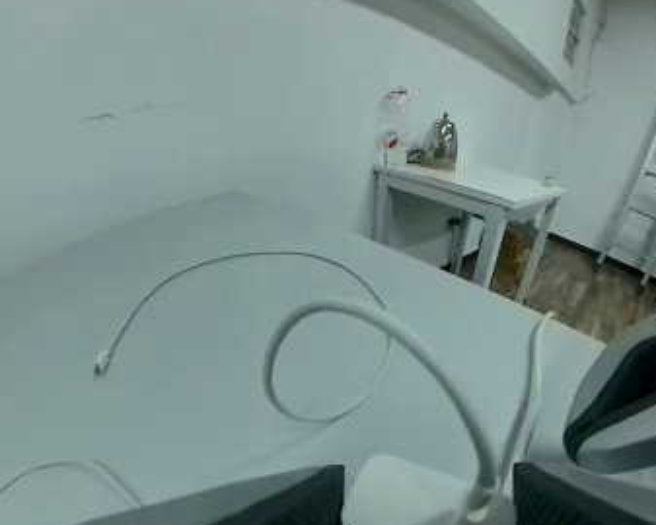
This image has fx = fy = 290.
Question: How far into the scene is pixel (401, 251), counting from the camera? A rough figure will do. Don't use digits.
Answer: One hundred fifty-one centimetres

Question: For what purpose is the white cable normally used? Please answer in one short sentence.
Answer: It is normally used to carry electrical power or data between devices.

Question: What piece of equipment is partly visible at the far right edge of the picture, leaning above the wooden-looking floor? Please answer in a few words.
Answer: A white ladder.

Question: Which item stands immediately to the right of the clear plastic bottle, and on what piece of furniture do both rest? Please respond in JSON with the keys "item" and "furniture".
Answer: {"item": "shiny metal kettle", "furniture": "small white table"}

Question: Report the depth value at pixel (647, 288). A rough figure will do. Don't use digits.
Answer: One hundred sixty-eight centimetres

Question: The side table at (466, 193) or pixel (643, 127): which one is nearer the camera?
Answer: The side table at (466, 193)

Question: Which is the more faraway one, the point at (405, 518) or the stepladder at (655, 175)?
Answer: The stepladder

